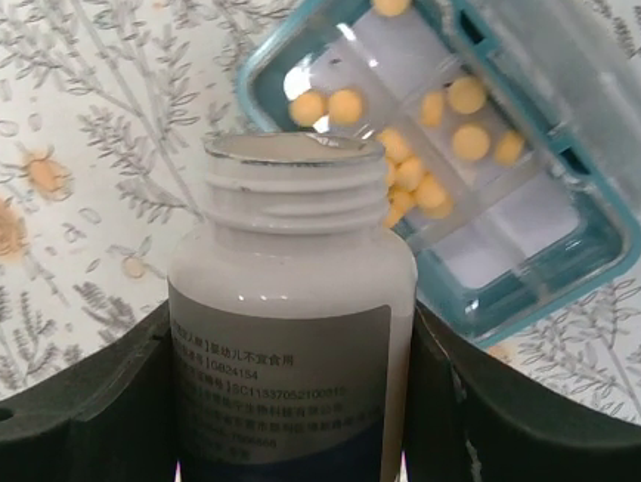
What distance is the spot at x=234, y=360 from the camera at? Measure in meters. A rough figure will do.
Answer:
0.10 meters
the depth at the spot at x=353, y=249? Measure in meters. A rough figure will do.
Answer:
0.10 meters
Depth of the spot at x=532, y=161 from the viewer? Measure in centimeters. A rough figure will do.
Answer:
16 centimeters
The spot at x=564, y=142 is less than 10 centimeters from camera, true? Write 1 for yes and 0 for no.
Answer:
0
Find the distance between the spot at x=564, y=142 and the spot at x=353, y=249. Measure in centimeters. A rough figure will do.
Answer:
8 centimeters
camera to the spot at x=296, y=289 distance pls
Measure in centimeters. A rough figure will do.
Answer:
10 centimeters
